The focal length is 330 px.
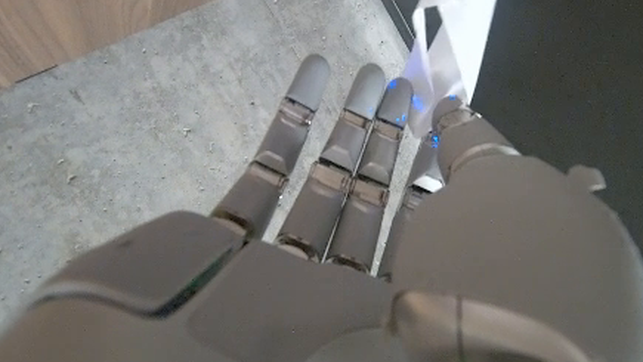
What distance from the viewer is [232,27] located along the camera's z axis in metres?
0.579

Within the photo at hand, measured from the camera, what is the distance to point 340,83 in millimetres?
659

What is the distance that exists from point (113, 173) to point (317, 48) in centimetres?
38.3

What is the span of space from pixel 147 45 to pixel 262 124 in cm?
18.6

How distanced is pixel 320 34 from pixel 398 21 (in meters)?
0.160

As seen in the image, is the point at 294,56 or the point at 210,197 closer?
the point at 210,197

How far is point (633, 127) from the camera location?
1.365 feet

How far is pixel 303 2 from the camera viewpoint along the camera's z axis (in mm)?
636

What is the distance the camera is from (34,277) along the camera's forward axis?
44.8 cm

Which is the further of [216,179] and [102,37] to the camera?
[216,179]

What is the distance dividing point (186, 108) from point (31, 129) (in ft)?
0.562

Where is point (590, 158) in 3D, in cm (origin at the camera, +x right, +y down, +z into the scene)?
(45.6, -3.5, 49.3)

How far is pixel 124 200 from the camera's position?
0.493 meters

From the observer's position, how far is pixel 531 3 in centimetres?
43.9

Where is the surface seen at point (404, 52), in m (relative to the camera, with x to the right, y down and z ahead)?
(0.182, -0.256, 0.693)

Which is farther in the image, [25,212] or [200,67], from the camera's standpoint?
[200,67]

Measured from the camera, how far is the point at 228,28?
57.5 cm
